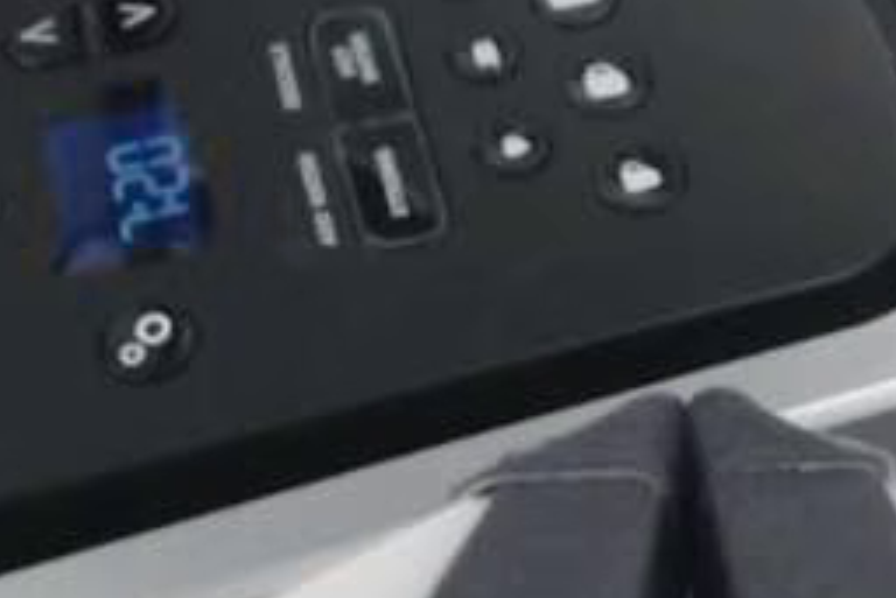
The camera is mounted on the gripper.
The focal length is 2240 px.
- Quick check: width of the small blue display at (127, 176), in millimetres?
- approx. 17 millimetres
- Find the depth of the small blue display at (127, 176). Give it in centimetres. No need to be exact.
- approx. 26 centimetres
